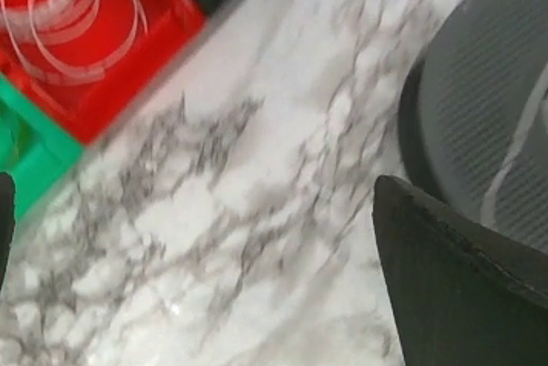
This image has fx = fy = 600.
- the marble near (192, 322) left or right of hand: left
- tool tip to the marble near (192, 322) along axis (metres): 0.070
